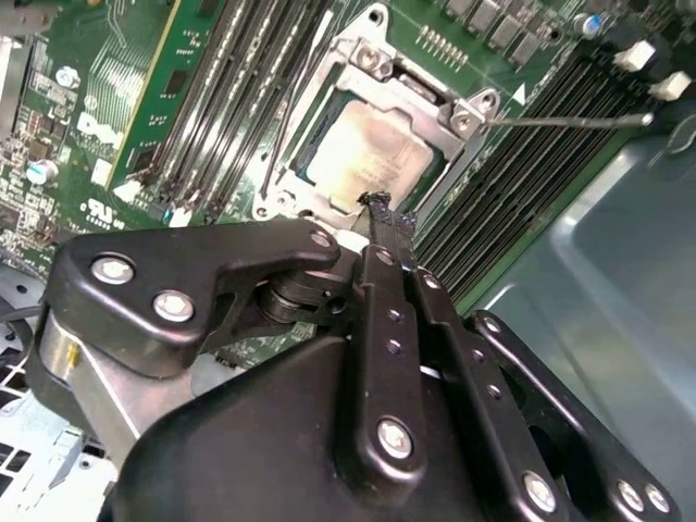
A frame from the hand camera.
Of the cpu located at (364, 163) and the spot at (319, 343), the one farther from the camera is the cpu located at (364, 163).
